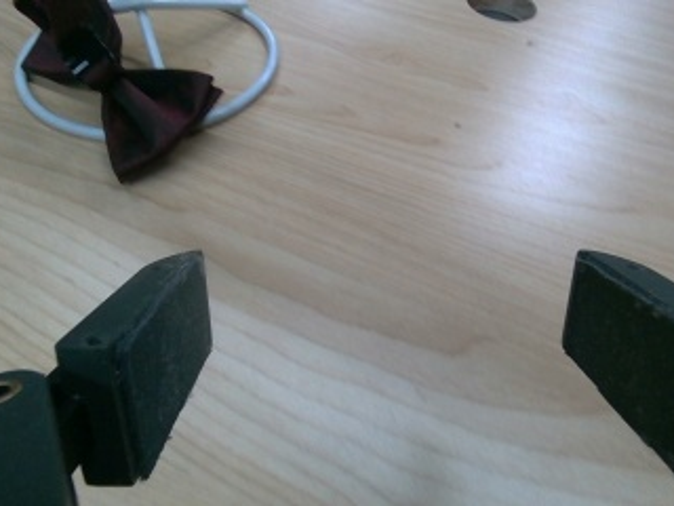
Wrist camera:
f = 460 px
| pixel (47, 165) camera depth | 20.9 centimetres |
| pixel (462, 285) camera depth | 18.2 centimetres |
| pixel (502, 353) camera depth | 16.6 centimetres |
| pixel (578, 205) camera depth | 20.9 centimetres |
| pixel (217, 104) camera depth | 23.6 centimetres |
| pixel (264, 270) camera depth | 18.2 centimetres |
